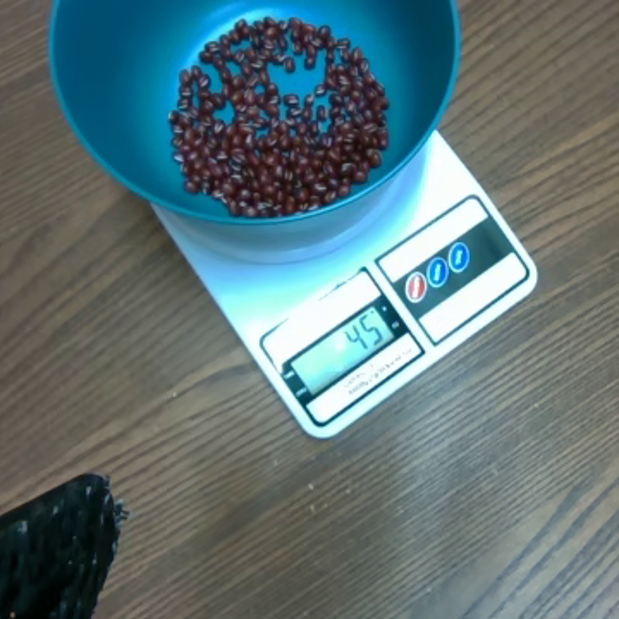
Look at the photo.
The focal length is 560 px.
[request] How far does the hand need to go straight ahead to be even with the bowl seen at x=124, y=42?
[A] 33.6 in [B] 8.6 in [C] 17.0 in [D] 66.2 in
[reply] [B] 8.6 in
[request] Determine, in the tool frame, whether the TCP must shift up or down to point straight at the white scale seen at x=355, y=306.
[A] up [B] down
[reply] [B] down
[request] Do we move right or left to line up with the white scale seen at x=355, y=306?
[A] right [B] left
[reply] [B] left
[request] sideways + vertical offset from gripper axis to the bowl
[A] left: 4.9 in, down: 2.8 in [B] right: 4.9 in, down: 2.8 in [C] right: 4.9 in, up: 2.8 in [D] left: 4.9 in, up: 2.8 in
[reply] [D] left: 4.9 in, up: 2.8 in
